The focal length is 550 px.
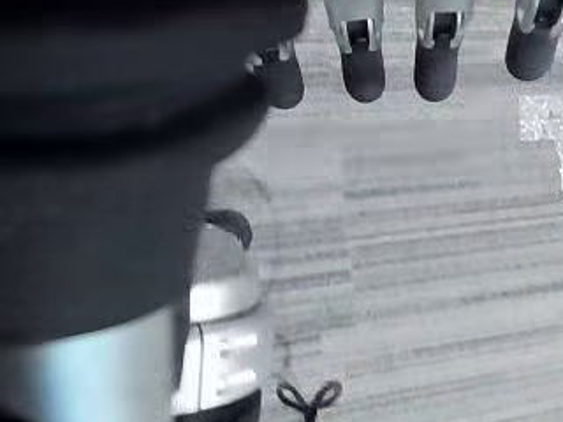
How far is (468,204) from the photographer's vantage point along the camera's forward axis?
61.9cm

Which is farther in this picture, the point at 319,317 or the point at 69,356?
the point at 319,317

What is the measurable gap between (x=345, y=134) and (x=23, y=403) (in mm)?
486

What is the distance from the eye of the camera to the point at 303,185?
596 millimetres

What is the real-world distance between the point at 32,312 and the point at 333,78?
0.52 metres

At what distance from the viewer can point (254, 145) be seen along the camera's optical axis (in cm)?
58.8

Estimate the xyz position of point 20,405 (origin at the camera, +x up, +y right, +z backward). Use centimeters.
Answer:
(-4.8, -6.4, -15.1)

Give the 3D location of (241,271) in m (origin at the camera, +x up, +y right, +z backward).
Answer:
(-0.031, -0.020, -0.299)

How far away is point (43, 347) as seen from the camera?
0.13 metres

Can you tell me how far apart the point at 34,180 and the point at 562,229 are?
0.66 m

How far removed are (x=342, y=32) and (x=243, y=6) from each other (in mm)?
123

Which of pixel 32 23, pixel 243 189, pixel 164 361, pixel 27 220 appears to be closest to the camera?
pixel 32 23

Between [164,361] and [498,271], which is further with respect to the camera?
[498,271]

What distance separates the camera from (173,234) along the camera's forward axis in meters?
0.10

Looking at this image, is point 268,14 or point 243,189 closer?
point 268,14

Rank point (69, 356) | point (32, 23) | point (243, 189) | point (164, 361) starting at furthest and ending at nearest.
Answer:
1. point (243, 189)
2. point (164, 361)
3. point (69, 356)
4. point (32, 23)

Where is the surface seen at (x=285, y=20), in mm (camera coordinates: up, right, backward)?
(27, 1, -78)

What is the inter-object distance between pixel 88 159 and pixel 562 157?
0.66m

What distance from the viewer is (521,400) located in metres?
0.63

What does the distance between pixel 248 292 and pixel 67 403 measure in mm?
150

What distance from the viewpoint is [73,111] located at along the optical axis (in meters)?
0.08

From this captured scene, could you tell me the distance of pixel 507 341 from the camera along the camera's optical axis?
630 mm

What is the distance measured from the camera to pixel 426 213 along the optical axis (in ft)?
2.01
